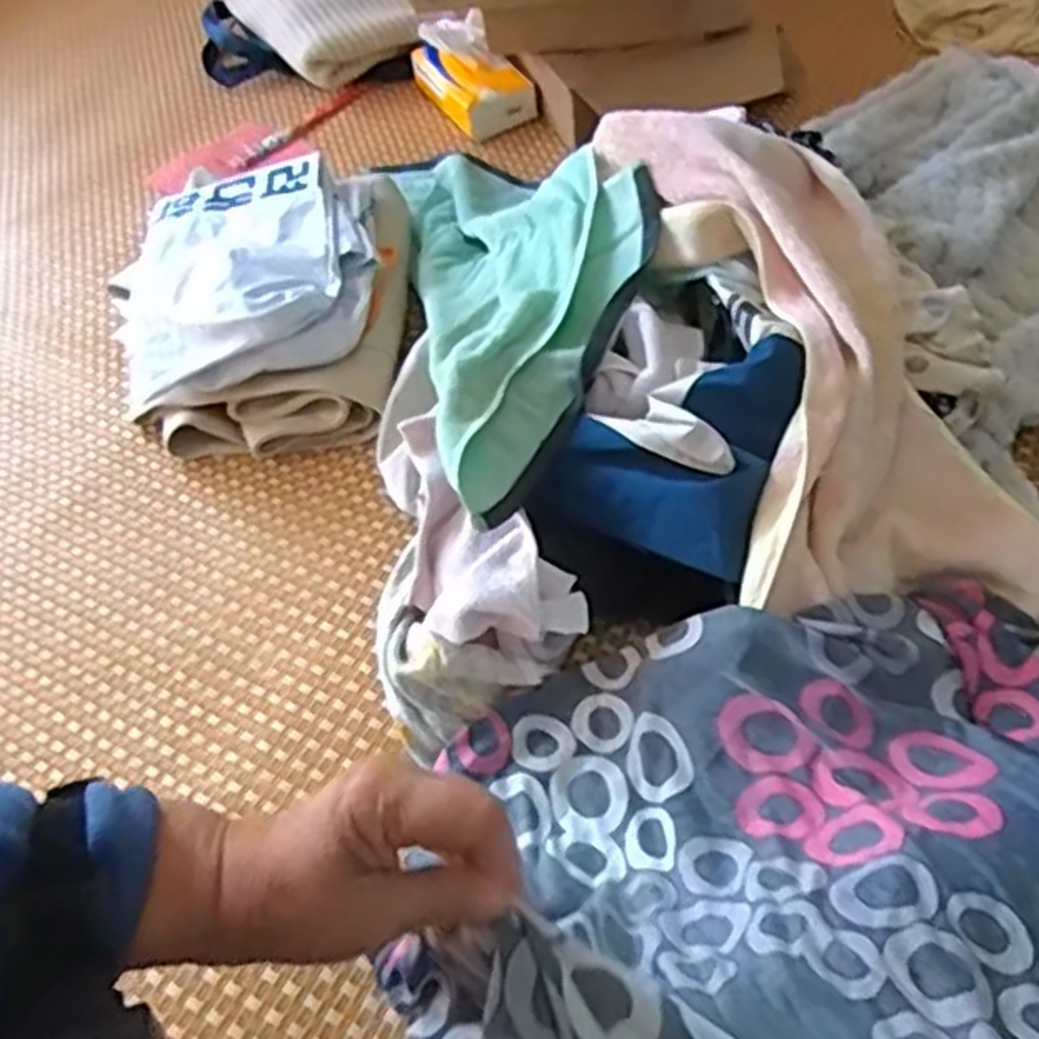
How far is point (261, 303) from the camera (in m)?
0.872
